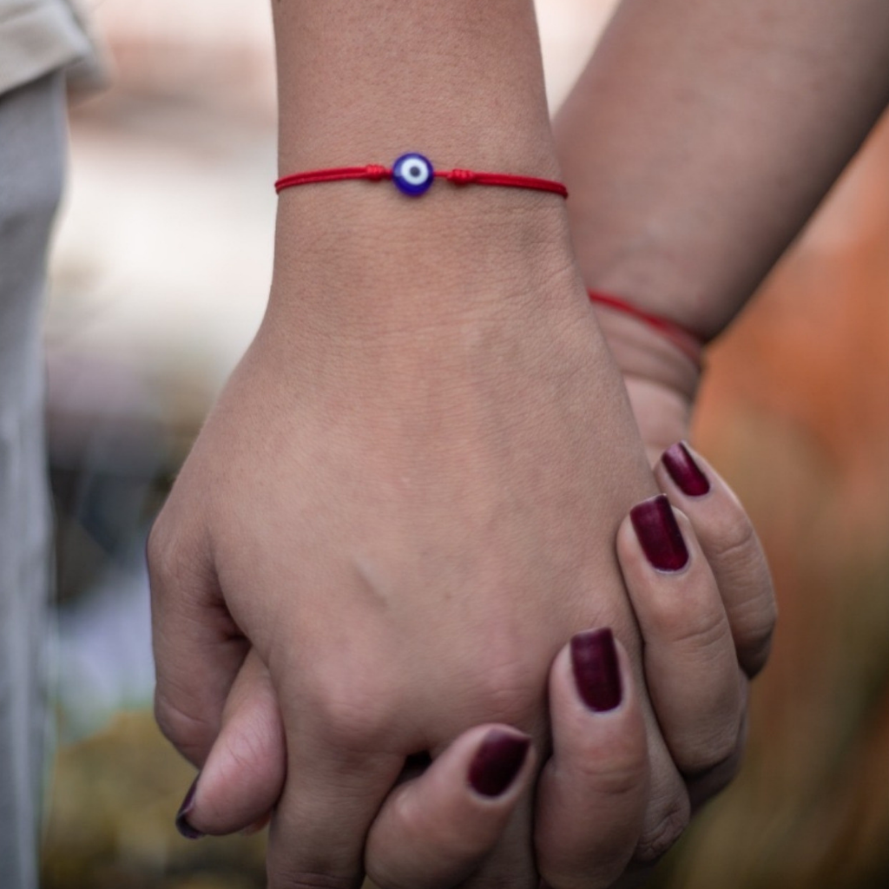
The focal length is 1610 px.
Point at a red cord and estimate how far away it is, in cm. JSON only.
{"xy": [440, 174], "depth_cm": 31.0}
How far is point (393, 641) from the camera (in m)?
0.303
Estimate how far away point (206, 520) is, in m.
0.324
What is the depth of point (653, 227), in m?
0.399
